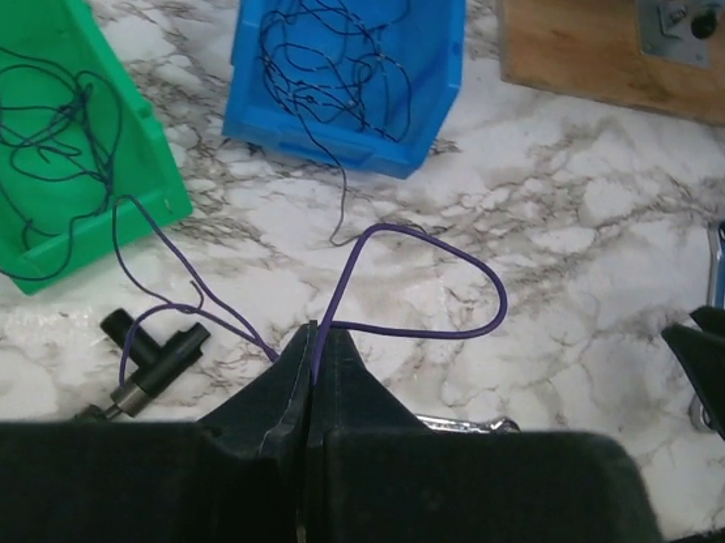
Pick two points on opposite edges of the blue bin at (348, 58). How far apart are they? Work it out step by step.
Actual size ≈ 15.3 cm
Edges: (234, 43), (460, 69)
Size in the image = √((460 - 234)² + (69 - 43)²) = 227 px
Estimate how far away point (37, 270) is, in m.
0.315
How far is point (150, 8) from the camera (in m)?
0.409
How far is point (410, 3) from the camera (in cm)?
45.7
